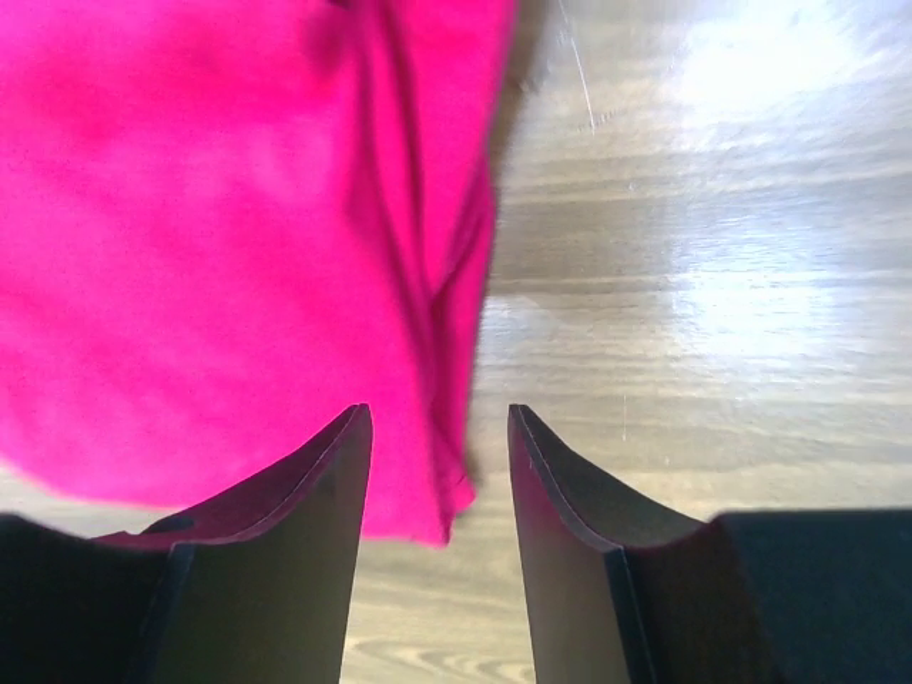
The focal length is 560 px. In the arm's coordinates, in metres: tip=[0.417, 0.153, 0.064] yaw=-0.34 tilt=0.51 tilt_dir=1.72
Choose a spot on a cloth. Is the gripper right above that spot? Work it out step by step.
Cloth: at (248, 207)
Spot straight below the gripper: (474, 351)
Gap right in the picture ≈ -0.060 m
Gap up in the picture ≈ 0.050 m
Picture right, in the arm's axes = (cos(yaw), sin(yaw)) = (cos(-0.34), sin(-0.34)) = (0.943, -0.333)
Picture up, in the arm's axes = (-sin(yaw), cos(yaw)) = (0.333, 0.943)
Move = gap right × picture right + gap up × picture up = -0.060 × (0.943, -0.333) + 0.050 × (0.333, 0.943) = (-0.040, 0.067) m
New position = tip + move = (0.417, 0.153) + (-0.040, 0.067) = (0.377, 0.220) m
Distance to move = √((-0.040)² + 0.067²) = 0.078 m
Lined up (within 0.02 m)? 0.078 ≥ 0.02, so no
